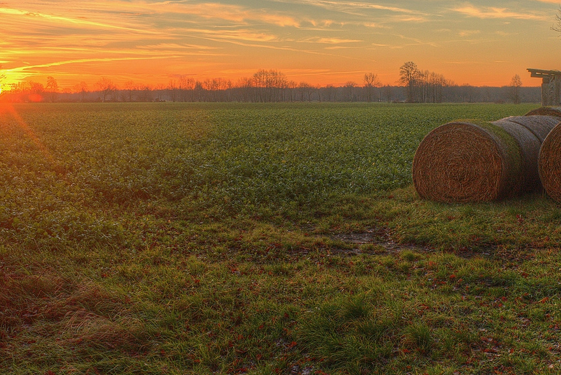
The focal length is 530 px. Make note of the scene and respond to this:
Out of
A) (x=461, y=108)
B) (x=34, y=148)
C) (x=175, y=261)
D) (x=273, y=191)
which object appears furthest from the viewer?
(x=461, y=108)

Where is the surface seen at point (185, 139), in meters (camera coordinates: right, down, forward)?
(-4.39, -2.30, 25.84)

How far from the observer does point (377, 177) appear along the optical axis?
15.0 meters

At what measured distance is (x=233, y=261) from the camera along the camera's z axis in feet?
29.6

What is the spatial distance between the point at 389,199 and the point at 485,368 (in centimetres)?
796

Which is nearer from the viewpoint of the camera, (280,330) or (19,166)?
(280,330)

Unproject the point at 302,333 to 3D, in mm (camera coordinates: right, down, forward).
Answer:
(270, 1614, 6095)

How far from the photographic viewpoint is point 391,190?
13.8 meters

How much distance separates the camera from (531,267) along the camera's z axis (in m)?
7.68

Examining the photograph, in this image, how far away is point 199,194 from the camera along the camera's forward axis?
1362 cm

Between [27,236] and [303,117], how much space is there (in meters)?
38.1

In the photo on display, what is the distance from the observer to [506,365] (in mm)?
5136

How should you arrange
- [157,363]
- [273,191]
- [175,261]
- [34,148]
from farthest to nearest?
[34,148] → [273,191] → [175,261] → [157,363]

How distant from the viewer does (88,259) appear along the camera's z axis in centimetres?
910

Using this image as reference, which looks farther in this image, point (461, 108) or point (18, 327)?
point (461, 108)

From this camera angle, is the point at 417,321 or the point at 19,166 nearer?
the point at 417,321

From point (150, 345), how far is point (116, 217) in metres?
6.19

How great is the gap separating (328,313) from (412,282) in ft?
5.44

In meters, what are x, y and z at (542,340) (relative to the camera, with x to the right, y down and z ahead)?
(2.83, 1.66, 5.53)

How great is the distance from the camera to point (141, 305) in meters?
7.08

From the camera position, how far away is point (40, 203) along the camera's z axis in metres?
12.0

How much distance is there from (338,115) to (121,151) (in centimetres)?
3176

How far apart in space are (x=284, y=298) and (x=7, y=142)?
22.0 metres
